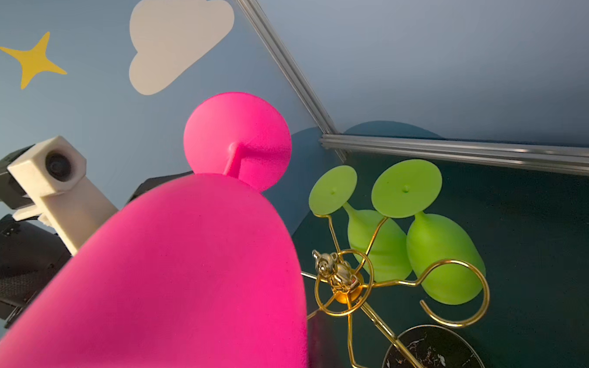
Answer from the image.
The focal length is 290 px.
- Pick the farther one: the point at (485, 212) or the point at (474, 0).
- The point at (485, 212)
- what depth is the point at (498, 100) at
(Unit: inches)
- 20.5 in
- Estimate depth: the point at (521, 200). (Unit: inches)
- 21.3 in
